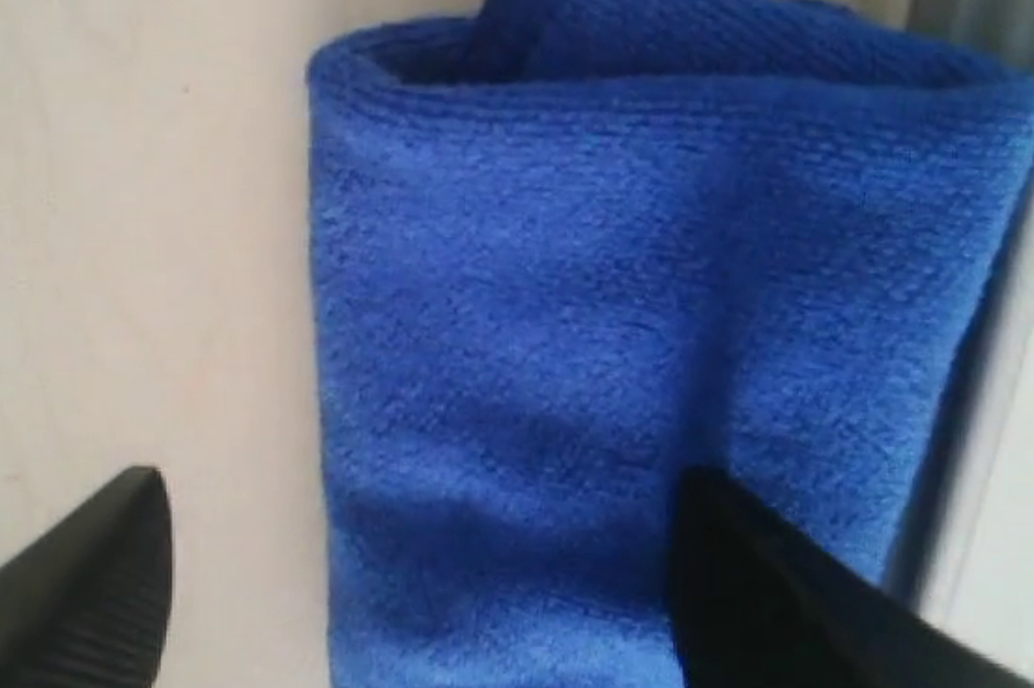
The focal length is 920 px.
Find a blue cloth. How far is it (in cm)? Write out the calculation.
Position in the image: (586, 326)
Edges: (316, 359), (954, 359)
Size in pixels = 954 - 316 = 638 px
Real size ≈ 8.1 cm
Depth = focal length * real size / size in pixels = 920 * 8.1 / 638 = 11.7 cm
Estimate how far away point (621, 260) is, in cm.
11.0
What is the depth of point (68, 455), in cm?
15.7
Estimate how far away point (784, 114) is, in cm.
10.1
